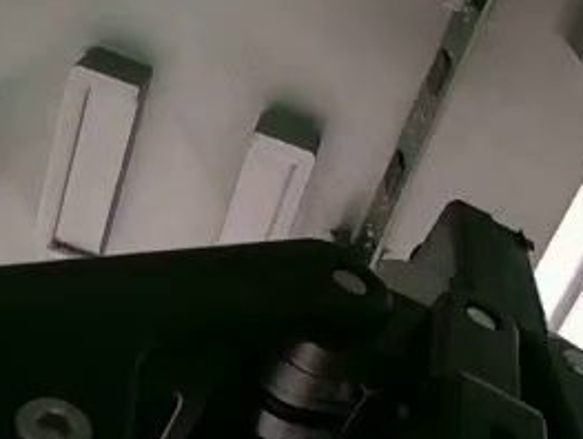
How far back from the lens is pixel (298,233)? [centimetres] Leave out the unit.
25.8
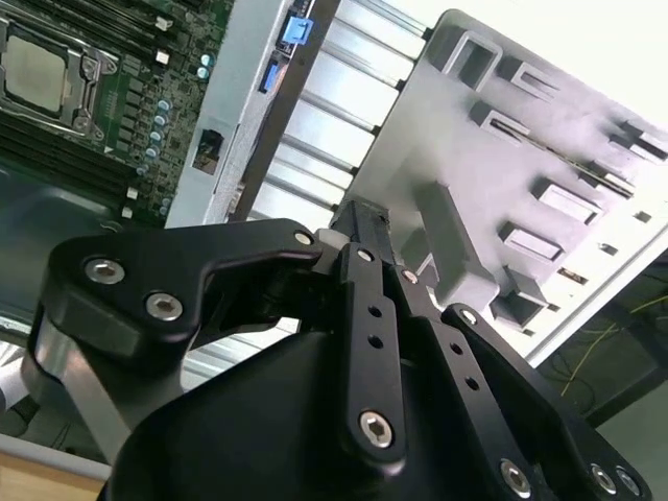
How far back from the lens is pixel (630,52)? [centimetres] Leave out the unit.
30.1
